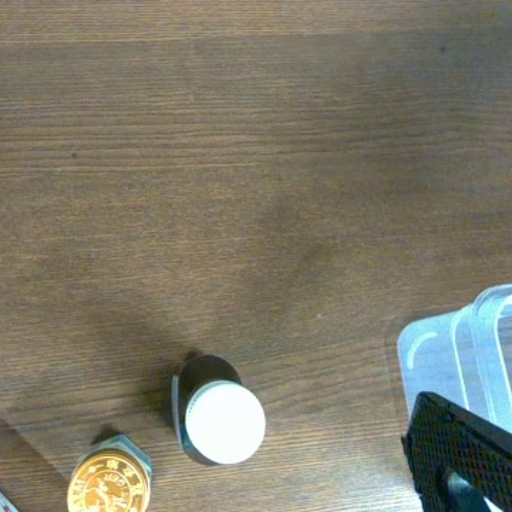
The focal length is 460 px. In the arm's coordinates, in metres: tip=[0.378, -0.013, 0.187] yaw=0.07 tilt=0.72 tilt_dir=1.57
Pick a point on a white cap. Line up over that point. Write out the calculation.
White cap: at (224, 414)
Spot straight below the gripper: (167, 393)
Error right in the image ≈ 0.021 m
Error up in the image ≈ -0.004 m
Image right, in the arm's axes = (cos(yaw), sin(yaw)) = (cos(0.07), sin(0.07)) = (0.998, 0.070)
Image up, in the arm's axes = (-sin(yaw), cos(yaw)) = (-0.070, 0.998)
Move = error right · image right + error up · image up = 0.021 · (0.998, 0.070) + (-0.004) · (-0.070, 0.998) = (0.021, -0.003) m
Goal = tip + move = (0.378, -0.013) + (0.021, -0.003) = (0.399, -0.016) m
Distance to move = √(0.021² + (-0.003)²) = 0.021 m
Lined up already (within 0.02 m)? 0.021 ≥ 0.02, so no
